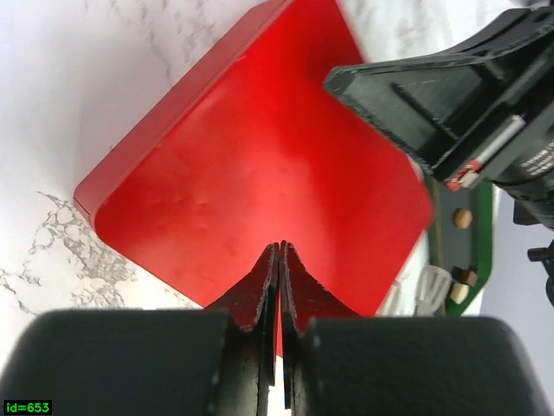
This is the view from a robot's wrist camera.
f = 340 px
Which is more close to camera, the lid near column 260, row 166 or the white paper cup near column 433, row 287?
The lid.
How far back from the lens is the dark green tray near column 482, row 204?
57.6 cm.
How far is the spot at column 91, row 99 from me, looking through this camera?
19.9 cm.
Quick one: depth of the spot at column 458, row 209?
53.7 cm.
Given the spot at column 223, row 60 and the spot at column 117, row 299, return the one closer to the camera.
The spot at column 223, row 60.
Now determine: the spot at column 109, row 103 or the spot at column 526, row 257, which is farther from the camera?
The spot at column 526, row 257.
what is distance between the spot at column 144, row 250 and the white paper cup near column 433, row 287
43.7 cm.
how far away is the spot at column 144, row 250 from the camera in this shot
17.0 cm.
